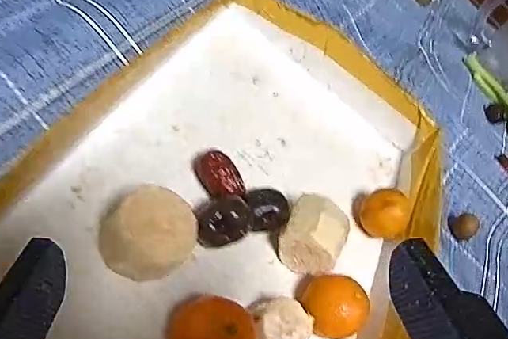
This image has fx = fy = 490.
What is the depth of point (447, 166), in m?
0.377
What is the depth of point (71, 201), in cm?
21.0
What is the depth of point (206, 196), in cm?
25.3
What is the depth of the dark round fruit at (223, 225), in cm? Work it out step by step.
Real size ≈ 2.3 cm
Opposite edges: (222, 196), (224, 245)
Apparent size = √((224 - 222)² + (245 - 196)²) = 49 px
Distance from the camera = focal length × real size / apparent size = 490 × 2.3 / 49 = 23.0 cm
